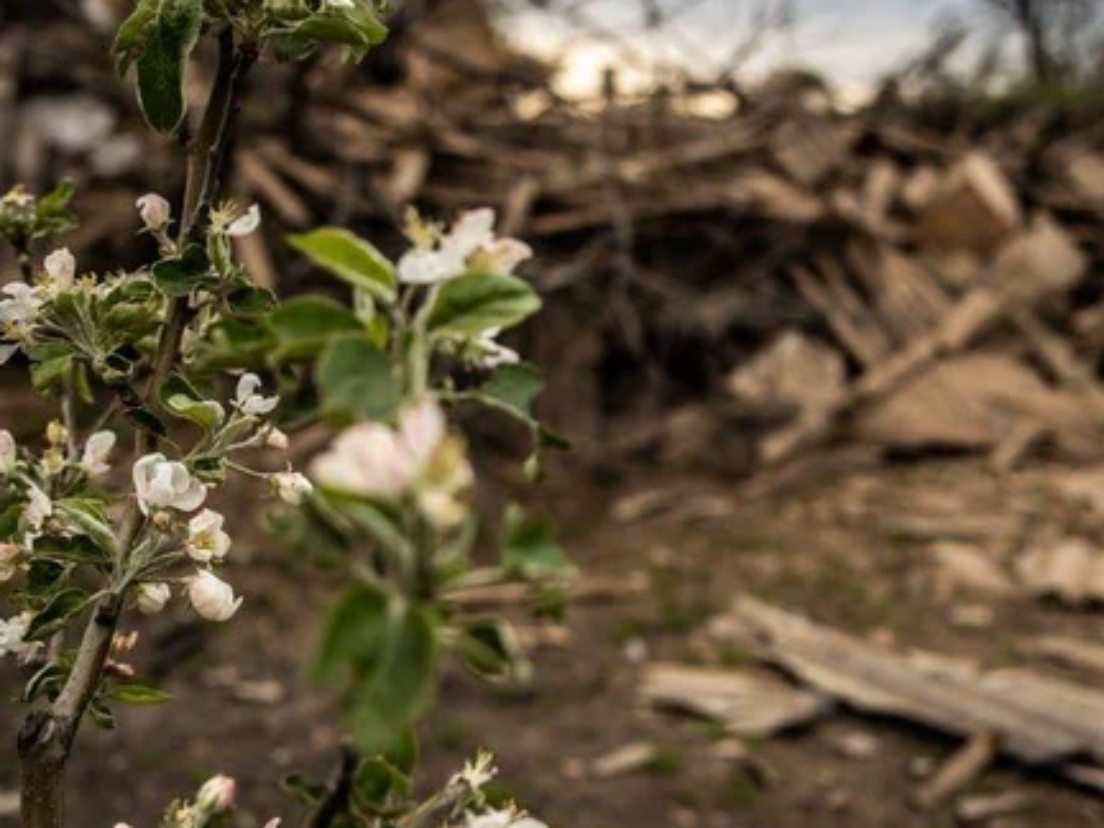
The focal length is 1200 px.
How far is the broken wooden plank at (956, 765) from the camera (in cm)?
429.7
